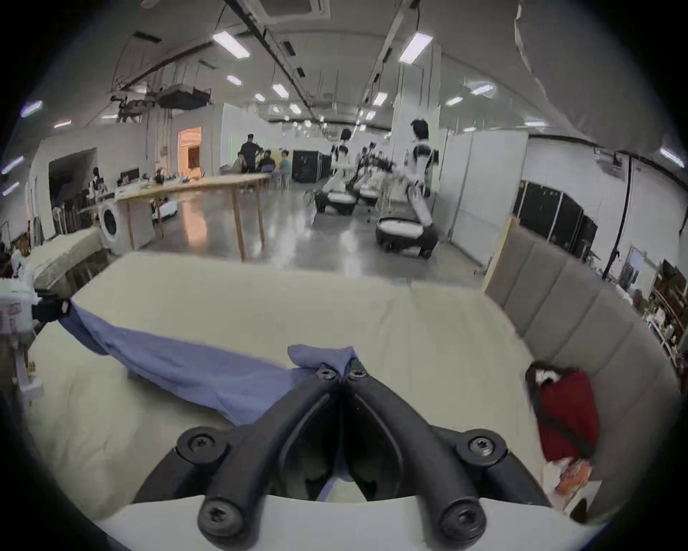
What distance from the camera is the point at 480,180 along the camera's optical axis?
6.856 ft

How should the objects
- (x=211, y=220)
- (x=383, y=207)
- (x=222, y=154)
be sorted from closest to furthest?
(x=211, y=220) → (x=383, y=207) → (x=222, y=154)

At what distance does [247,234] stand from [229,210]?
5.541 ft

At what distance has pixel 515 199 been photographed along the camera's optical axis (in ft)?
5.140

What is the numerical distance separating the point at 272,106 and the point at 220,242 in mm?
6949

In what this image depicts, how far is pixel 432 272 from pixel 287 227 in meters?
2.021

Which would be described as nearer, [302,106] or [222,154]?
[222,154]

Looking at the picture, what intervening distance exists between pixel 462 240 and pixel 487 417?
9.096ft

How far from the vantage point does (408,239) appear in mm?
2065

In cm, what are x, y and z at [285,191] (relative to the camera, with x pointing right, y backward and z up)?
(-173.0, -550.9, 246.9)

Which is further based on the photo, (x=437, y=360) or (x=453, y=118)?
(x=453, y=118)

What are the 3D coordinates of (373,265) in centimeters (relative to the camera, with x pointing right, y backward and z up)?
(28.8, -197.9, 9.9)

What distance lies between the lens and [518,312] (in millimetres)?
569

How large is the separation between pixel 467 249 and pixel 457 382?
257.3 centimetres

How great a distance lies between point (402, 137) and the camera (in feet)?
14.364

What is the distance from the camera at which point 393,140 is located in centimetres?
450.0

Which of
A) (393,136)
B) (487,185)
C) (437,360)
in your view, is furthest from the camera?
(393,136)

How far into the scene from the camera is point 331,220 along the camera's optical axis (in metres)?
3.237

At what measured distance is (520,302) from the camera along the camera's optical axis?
22.23 inches

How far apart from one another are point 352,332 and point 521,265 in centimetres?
68.0

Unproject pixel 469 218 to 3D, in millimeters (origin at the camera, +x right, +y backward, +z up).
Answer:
(1724, -2389, 790)

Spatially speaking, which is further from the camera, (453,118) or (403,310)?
(453,118)

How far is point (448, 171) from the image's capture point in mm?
2832
